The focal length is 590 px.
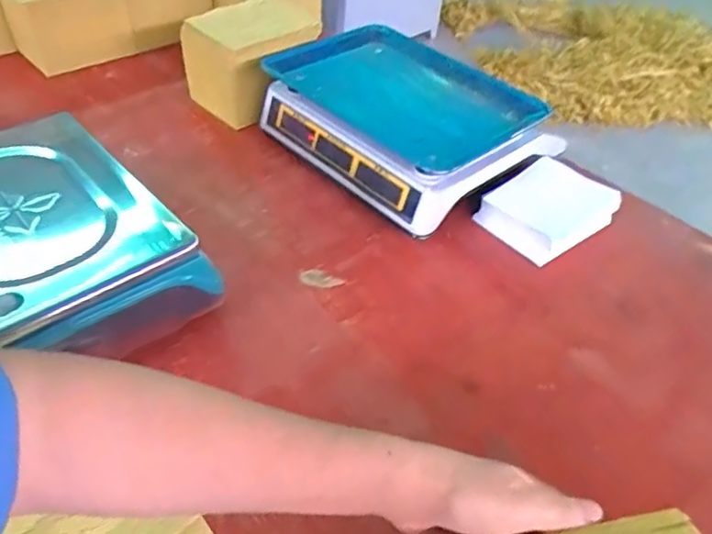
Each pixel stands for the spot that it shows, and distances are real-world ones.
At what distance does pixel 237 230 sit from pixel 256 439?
420 mm

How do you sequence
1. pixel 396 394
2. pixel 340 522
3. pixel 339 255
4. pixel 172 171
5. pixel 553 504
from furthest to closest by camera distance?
1. pixel 172 171
2. pixel 339 255
3. pixel 396 394
4. pixel 340 522
5. pixel 553 504

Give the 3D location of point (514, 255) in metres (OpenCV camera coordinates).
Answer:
(0.190, -0.014, 0.713)

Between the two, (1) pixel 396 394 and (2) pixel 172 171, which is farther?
(2) pixel 172 171

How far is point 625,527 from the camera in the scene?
35.9cm

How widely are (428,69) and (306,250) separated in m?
0.33

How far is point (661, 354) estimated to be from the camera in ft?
2.03

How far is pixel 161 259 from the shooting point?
525 millimetres

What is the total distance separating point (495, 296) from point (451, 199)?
12.3 centimetres

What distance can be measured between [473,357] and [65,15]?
0.85 m

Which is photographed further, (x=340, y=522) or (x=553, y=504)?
(x=340, y=522)

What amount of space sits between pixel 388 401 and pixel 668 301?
0.36m

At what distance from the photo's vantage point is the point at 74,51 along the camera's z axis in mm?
1044

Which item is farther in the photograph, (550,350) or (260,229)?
(260,229)

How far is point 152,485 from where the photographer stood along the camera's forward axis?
0.32 metres

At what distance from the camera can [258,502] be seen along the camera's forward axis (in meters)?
0.34

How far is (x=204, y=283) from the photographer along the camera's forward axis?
57.3cm

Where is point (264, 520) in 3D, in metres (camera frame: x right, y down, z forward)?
(-0.072, 0.199, 0.465)

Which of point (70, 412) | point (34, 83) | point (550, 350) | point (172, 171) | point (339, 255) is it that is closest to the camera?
point (70, 412)

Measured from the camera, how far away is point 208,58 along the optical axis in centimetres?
84.0

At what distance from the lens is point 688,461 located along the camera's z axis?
21.25 inches

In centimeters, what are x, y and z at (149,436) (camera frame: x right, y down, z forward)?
(-10.9, 8.9, 31.3)

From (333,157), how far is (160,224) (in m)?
0.29
